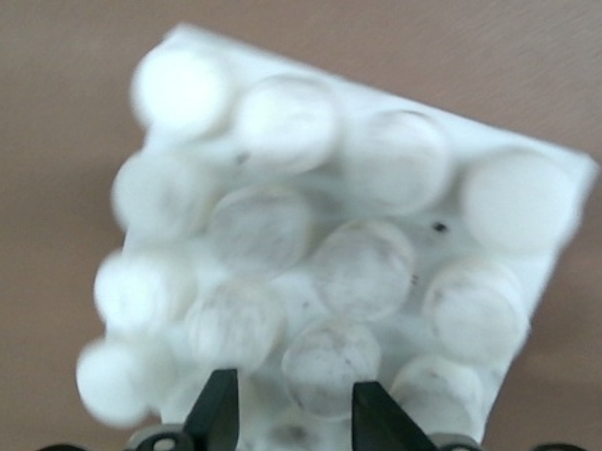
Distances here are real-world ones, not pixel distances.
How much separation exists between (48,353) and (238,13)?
0.475ft

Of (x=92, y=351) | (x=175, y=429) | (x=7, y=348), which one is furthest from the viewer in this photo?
(x=7, y=348)

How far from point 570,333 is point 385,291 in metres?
0.061

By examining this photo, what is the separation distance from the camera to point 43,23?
0.187 m

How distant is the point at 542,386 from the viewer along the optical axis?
0.159m

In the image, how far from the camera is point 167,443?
0.391 feet

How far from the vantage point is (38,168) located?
199 millimetres

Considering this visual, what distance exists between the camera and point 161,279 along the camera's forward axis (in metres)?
0.151

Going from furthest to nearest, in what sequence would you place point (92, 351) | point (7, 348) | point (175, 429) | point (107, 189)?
point (7, 348) > point (107, 189) > point (92, 351) > point (175, 429)

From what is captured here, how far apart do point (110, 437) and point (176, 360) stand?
0.254ft

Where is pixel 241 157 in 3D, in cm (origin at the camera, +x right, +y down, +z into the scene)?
(-1.6, -1.8, 14.7)

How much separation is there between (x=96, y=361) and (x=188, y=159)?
6.1cm

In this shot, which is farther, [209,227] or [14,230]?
[14,230]

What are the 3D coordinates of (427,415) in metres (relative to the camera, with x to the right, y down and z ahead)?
(0.032, 0.048, 0.139)

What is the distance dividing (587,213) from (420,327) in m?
0.056

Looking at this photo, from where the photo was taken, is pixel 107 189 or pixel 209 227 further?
pixel 107 189

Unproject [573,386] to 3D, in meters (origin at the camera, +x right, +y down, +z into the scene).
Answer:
(0.080, 0.047, 0.156)

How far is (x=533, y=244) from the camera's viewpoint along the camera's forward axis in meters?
0.129

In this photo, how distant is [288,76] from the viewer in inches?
5.52

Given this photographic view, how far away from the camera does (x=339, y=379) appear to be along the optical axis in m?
0.143

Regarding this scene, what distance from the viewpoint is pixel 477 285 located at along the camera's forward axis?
0.133 m

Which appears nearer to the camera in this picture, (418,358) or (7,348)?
(418,358)

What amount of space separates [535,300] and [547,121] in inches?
1.92
